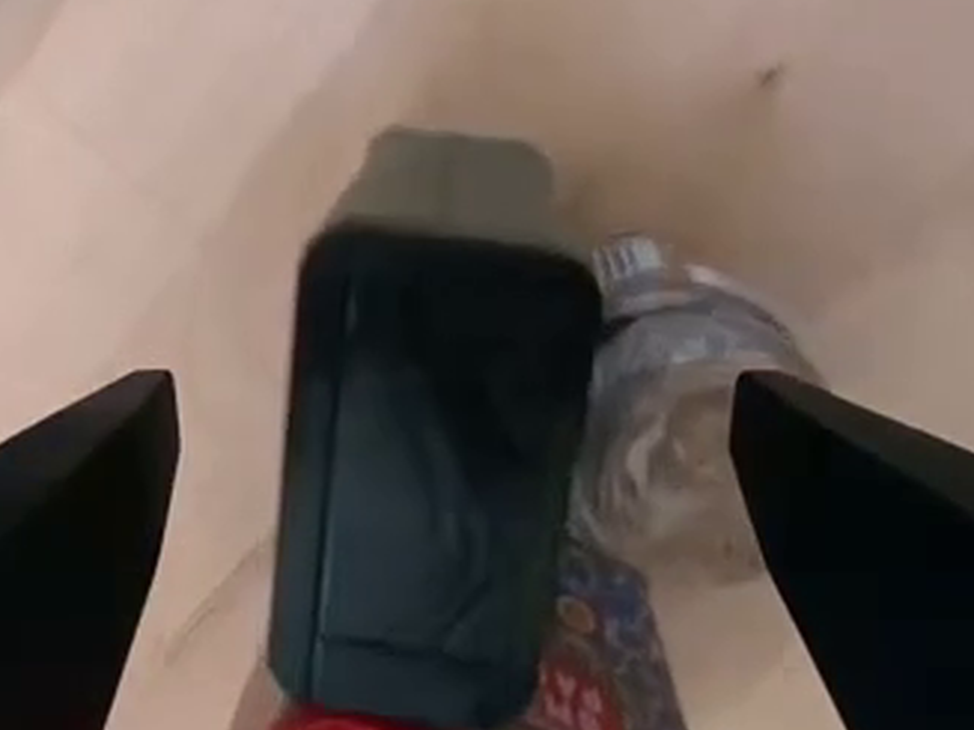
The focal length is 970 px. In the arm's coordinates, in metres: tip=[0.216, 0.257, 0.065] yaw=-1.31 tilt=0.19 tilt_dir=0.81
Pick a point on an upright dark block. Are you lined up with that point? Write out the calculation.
Upright dark block: at (430, 460)
Where the gripper would land: (451, 428)
Gap right in the picture ≈ -0.002 m
Gap up in the picture ≈ 0.001 m
Picture right, in the arm's axes = (cos(yaw), sin(yaw)) = (cos(-1.31), sin(-1.31)) = (0.258, -0.966)
Picture up, in the arm's axes = (-sin(yaw), cos(yaw)) = (0.966, 0.258)
Move = gap right × picture right + gap up × picture up = -0.002 × (0.258, -0.966) + 0.001 × (0.966, 0.258) = (0.000, 0.002) m
New position = tip + move = (0.216, 0.257) + (0.000, 0.002) = (0.216, 0.259) m
Distance to move = √(0.000² + 0.002²) = 0.002 m
Lined up (within 0.02 m)? 0.002 < 0.02, so yes
